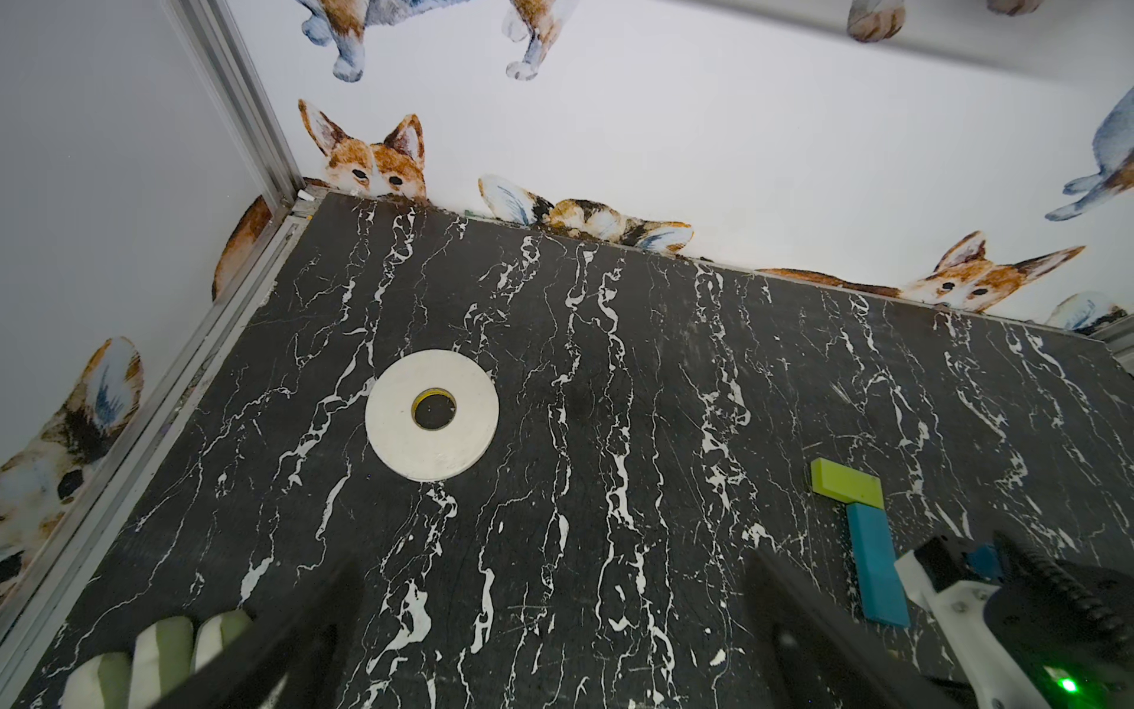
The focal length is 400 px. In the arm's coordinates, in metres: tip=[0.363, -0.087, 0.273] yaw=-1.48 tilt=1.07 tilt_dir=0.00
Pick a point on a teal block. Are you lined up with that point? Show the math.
Teal block: pixel (880, 584)
Spot straight below the gripper: (501, 614)
Offset right in the image ≈ 0.316 m
Offset up in the image ≈ 0.019 m
Image right, in the arm's axes = (cos(yaw), sin(yaw)) = (cos(-1.48), sin(-1.48)) = (0.091, -0.996)
Image up, in the arm's axes = (-sin(yaw), cos(yaw)) = (0.996, 0.091)
Move = offset right * image right + offset up * image up = 0.316 * (0.091, -0.996) + 0.019 * (0.996, 0.091) = (0.048, -0.313) m
Goal = tip + move = (0.363, -0.087) + (0.048, -0.313) = (0.411, -0.400) m
Length of the move = sqrt(0.048^2 + (-0.313)^2) = 0.317 m
Lined up (within 0.02 m)? 0.317 >= 0.02, so no
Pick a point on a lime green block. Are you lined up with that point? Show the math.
Lime green block: pixel (836, 481)
Spot straight below the gripper: (501, 614)
Offset right in the image ≈ 0.313 m
Offset up in the image ≈ 0.101 m
Image right, in the arm's axes = (cos(yaw), sin(yaw)) = (cos(-1.48), sin(-1.48)) = (0.091, -0.996)
Image up, in the arm's axes = (-sin(yaw), cos(yaw)) = (0.996, 0.091)
Move = offset right * image right + offset up * image up = 0.313 * (0.091, -0.996) + 0.101 * (0.996, 0.091) = (0.129, -0.303) m
Goal = tip + move = (0.363, -0.087) + (0.129, -0.303) = (0.492, -0.390) m
Length of the move = sqrt(0.129^2 + (-0.303)^2) = 0.329 m
Lined up (within 0.02 m)? 0.329 >= 0.02, so no
